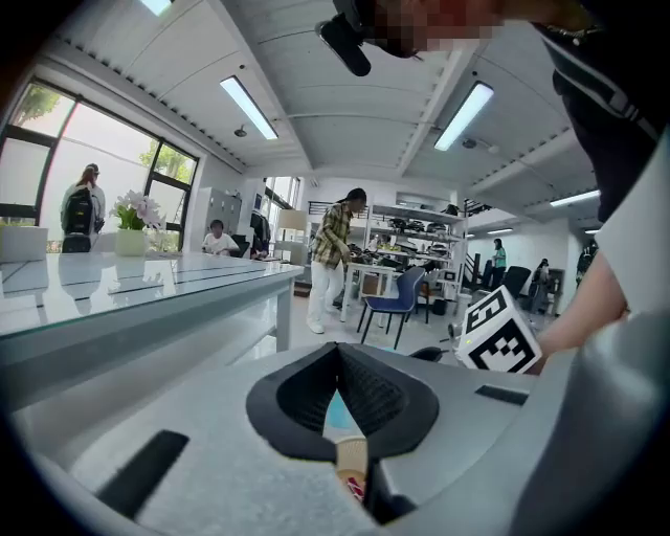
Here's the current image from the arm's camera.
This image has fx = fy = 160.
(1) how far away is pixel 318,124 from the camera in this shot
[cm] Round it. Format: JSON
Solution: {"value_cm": 201}
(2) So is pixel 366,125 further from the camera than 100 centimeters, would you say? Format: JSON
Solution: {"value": true}
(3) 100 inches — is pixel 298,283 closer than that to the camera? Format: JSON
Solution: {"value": false}
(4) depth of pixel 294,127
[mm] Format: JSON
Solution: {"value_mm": 1946}
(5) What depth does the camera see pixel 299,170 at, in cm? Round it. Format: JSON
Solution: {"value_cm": 327}
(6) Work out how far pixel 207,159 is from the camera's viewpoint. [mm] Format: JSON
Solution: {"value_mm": 2359}
